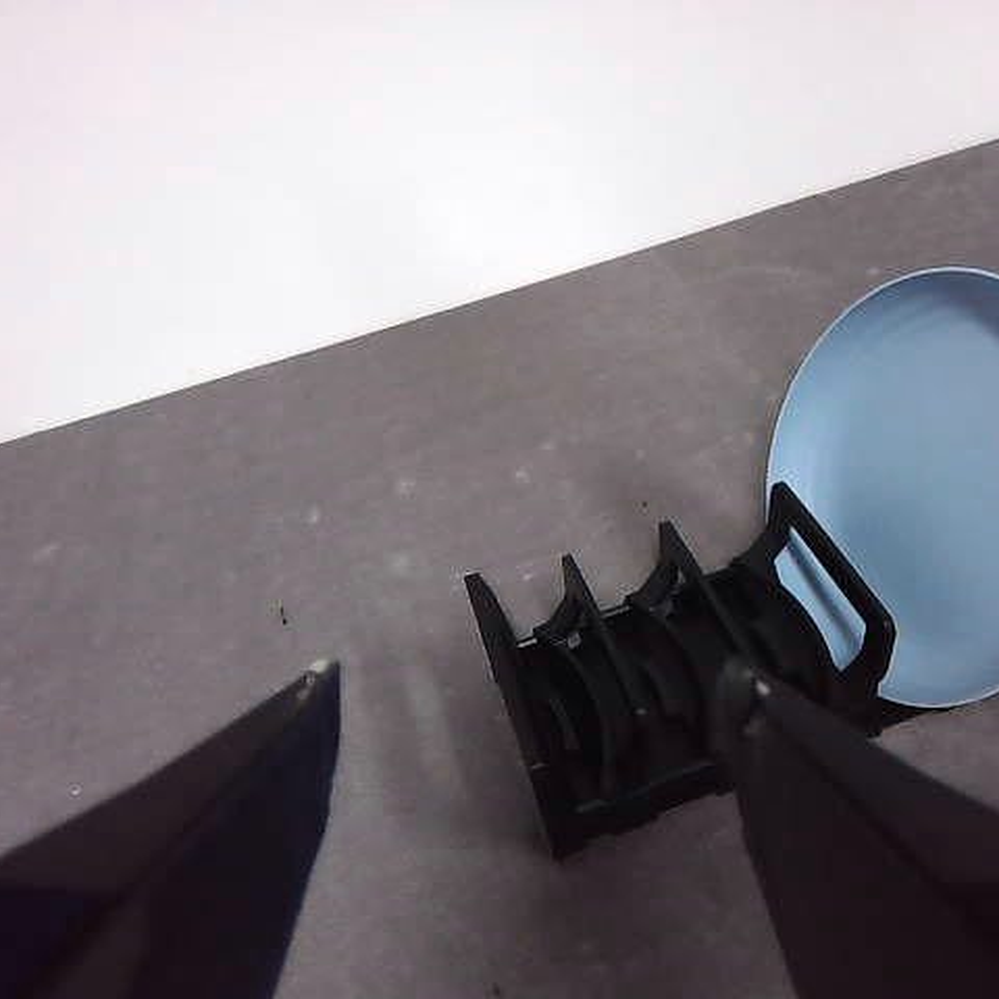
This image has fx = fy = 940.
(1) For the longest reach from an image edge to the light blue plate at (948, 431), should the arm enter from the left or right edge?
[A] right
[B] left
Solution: B
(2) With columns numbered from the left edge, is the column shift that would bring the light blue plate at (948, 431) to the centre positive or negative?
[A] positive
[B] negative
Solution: B
